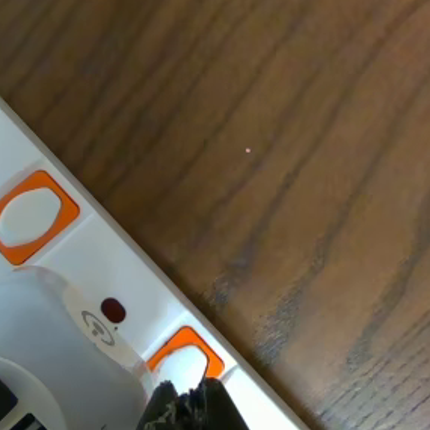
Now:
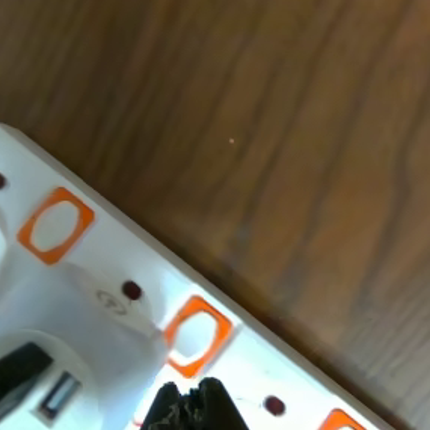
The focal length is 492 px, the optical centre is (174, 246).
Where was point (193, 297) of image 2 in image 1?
[184, 328]
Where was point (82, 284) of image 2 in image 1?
[63, 300]
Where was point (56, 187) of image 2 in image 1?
[36, 169]
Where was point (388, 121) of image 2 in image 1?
[422, 159]
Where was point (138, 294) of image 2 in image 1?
[121, 316]
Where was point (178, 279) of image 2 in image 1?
[169, 304]
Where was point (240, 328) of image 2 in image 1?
[233, 370]
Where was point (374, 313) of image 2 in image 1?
[373, 367]
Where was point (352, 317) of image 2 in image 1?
[348, 369]
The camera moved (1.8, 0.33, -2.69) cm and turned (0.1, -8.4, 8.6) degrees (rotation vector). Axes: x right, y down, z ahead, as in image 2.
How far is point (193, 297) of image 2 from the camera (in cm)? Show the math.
Same point in image 1: (184, 328)
Lens distortion: small
Without the rotation = (184, 328) rotated by (-0.1, 8.4, -8.6) degrees = (269, 322)
Shift in x = 269 - 193 = 76 px
Pixels from centre = 269 - 174 = 95 px
Depth = (focal length * move right - pixels from centre * move ahead) / shift = (492 * 1.8 - 95 * (-2.69)) / 76 = (885.6 - (-255.55)) / 76 = 1141.15 / 76 = 15.0 cm
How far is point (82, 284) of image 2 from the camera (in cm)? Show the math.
Same point in image 1: (63, 300)
Lens distortion: small
Without the rotation = (63, 300) rotated by (-0.1, 8.4, -8.6) degrees = (146, 310)
Shift in x = 146 - 82 = 64 px
Pixels from centre = 146 - 174 = -28 px
Depth = (focal length * move right - pixels from centre * move ahead) / shift = (492 * 1.8 - (-28) * (-2.69)) / 64 = (885.6 - 75.32) / 64 = 810.28 / 64 = 12.7 cm
